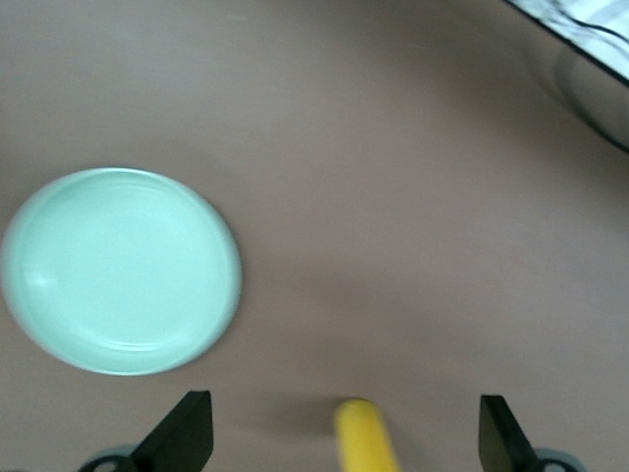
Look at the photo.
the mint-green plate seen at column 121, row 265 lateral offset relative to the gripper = left: 23.8 cm
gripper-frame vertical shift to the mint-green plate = up: 0.1 cm
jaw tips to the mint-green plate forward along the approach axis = 28.2 cm
